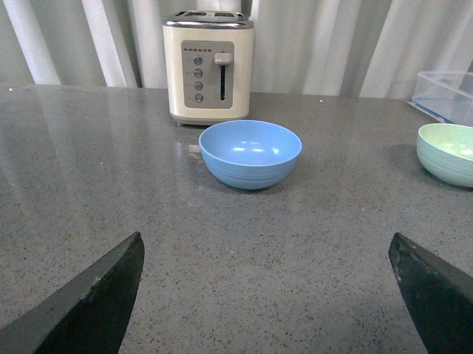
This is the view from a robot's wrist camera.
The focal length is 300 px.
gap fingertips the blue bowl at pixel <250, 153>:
34.9 cm.
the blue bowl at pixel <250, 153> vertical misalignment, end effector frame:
11.7 cm down.
